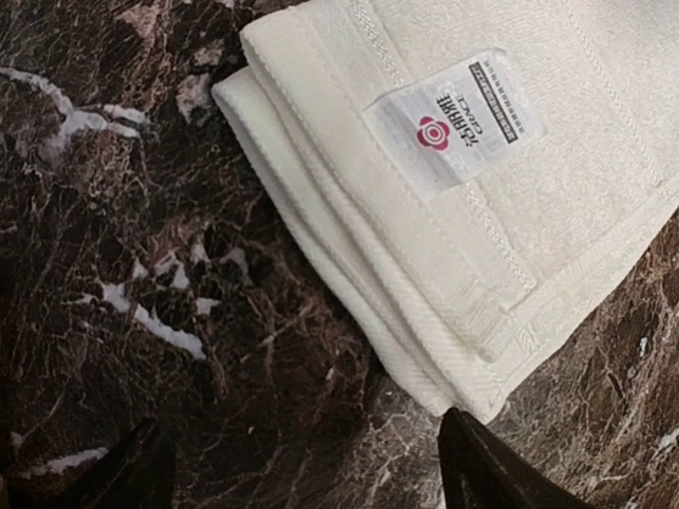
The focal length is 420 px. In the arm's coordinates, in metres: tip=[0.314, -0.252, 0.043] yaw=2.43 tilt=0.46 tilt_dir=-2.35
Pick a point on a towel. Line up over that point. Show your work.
Towel: at (467, 130)
Spot straight below the gripper: (304, 396)
Error right in the picture ≈ 0.046 m
Error up in the picture ≈ 0.078 m
Picture right, in the arm's axes = (cos(yaw), sin(yaw)) = (cos(2.43), sin(2.43)) = (-0.757, 0.653)
Picture up, in the arm's axes = (-sin(yaw), cos(yaw)) = (-0.653, -0.757)
Move = error right * picture right + error up * picture up = 0.046 * (-0.757, 0.653) + 0.078 * (-0.653, -0.757) = (-0.086, -0.029) m
Goal = tip + move = (0.314, -0.252) + (-0.086, -0.029) = (0.228, -0.281) m
Distance to move = sqrt((-0.086)^2 + (-0.029)^2) = 0.091 m
Lined up to begin with (within 0.02 m)? 0.091 >= 0.02, so no
